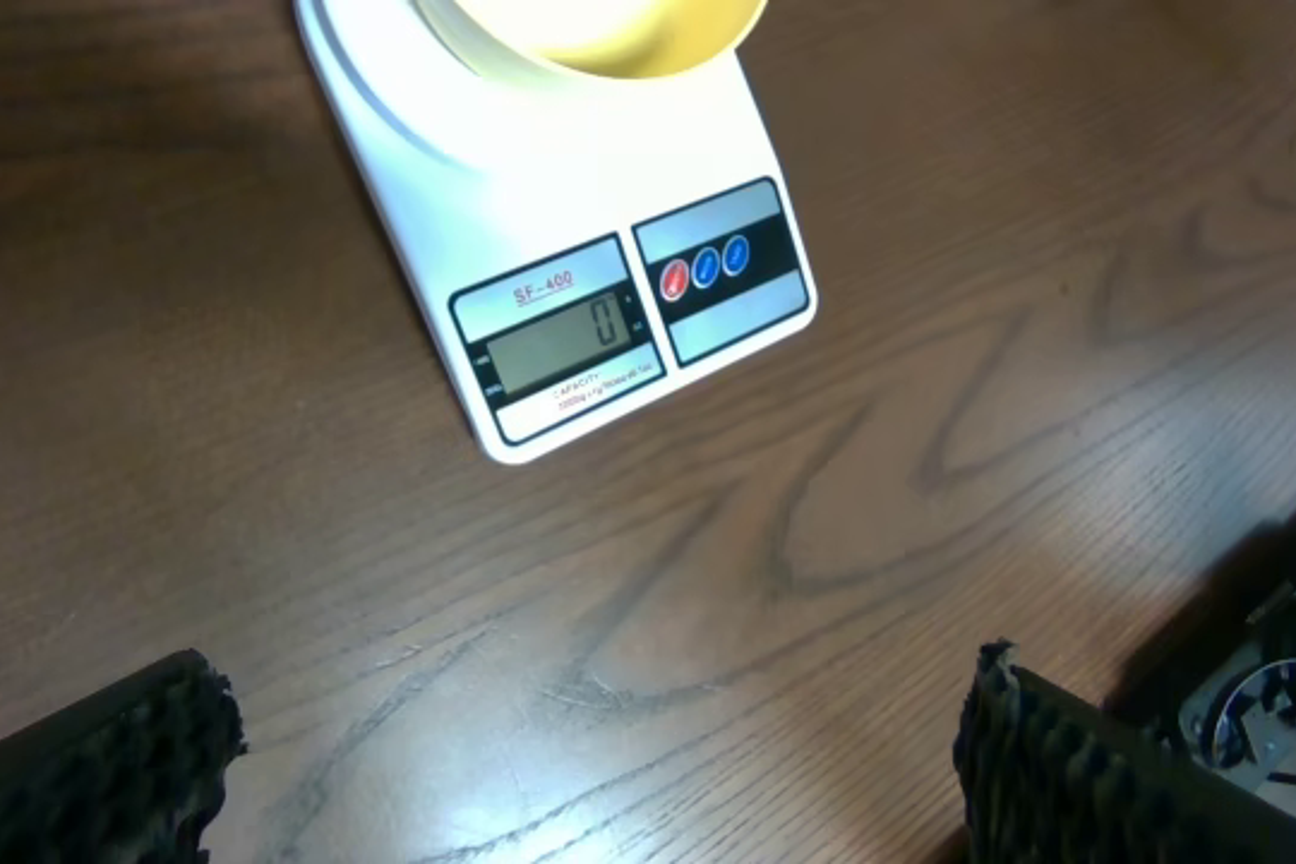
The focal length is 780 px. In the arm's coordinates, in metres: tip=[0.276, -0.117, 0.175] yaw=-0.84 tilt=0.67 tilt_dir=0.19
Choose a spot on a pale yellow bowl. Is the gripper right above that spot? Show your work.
Pale yellow bowl: at (637, 39)
Where the gripper would land: (395, 581)
Error right in the picture ≈ 0.065 m
Error up in the picture ≈ 0.182 m
Picture right, in the arm's axes = (cos(yaw), sin(yaw)) = (cos(-0.84), sin(-0.84)) = (0.667, -0.745)
Picture up, in the arm's axes = (-sin(yaw), cos(yaw)) = (0.745, 0.667)
Move = error right × picture right + error up × picture up = 0.065 × (0.667, -0.745) + 0.182 × (0.745, 0.667) = (0.179, 0.073) m
Goal = tip + move = (0.276, -0.117) + (0.179, 0.073) = (0.455, -0.044) m
Distance to move = √(0.179² + 0.073²) = 0.193 m
Lined up (within 0.02 m)? 0.193 ≥ 0.02, so no
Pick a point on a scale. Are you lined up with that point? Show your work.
Scale: at (584, 200)
Where the gripper would land: (395, 581)
Error right in the picture ≈ 0.056 m
Error up in the picture ≈ 0.133 m
Picture right, in the arm's axes = (cos(yaw), sin(yaw)) = (cos(-0.84), sin(-0.84)) = (0.667, -0.745)
Picture up, in the arm's axes = (-sin(yaw), cos(yaw)) = (0.745, 0.667)
Move = error right × picture right + error up × picture up = 0.056 × (0.667, -0.745) + 0.133 × (0.745, 0.667) = (0.136, 0.047) m
Goal = tip + move = (0.276, -0.117) + (0.136, 0.047) = (0.412, -0.070) m
Distance to move = √(0.136² + 0.047²) = 0.144 m
Lined up (within 0.02 m)? 0.144 ≥ 0.02, so no
